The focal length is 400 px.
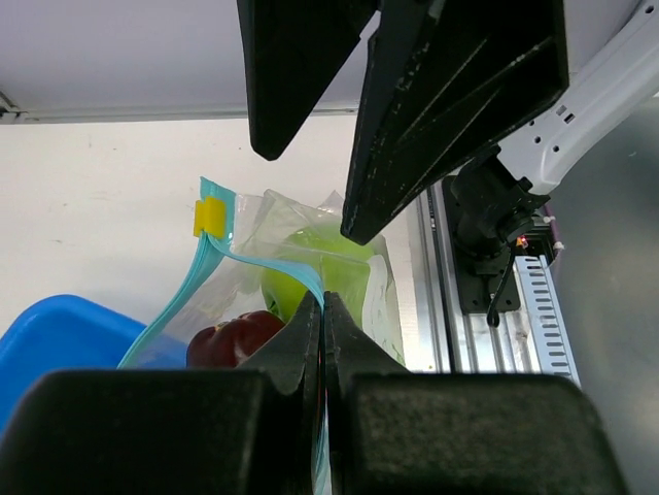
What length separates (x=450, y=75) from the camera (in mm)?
112

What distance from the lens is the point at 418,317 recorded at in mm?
487

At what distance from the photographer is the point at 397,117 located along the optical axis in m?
0.108

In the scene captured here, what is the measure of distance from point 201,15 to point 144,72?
0.498 feet

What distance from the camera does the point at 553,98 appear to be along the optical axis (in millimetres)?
119

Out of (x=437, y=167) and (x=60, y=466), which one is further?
(x=437, y=167)

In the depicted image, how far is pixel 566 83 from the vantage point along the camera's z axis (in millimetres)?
116

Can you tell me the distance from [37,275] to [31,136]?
26.0 cm

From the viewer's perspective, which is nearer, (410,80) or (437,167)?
(410,80)

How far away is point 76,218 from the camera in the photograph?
22.18 inches

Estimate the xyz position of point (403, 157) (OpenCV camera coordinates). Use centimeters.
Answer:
(2.2, -2.8, 12.1)

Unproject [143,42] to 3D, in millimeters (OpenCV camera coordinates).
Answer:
(-287, -319, 609)

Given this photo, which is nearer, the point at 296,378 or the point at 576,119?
the point at 296,378

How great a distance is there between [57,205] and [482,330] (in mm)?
606

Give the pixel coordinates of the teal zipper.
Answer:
(269, 263)

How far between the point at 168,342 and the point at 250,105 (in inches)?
4.15

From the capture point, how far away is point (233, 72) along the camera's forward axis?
65.8 centimetres

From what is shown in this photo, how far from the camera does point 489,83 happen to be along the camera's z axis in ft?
0.371
